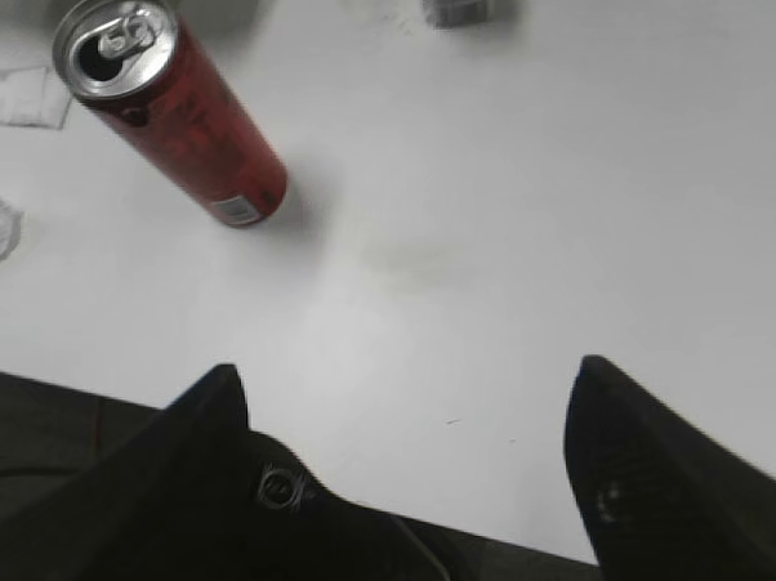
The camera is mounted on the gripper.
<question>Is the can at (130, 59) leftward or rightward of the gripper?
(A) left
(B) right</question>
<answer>A</answer>
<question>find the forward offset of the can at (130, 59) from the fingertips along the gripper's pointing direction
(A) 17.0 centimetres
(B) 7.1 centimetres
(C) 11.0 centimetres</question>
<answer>A</answer>
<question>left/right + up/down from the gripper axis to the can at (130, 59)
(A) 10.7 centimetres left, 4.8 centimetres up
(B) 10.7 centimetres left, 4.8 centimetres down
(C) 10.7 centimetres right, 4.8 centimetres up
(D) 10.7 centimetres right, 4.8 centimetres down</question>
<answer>A</answer>
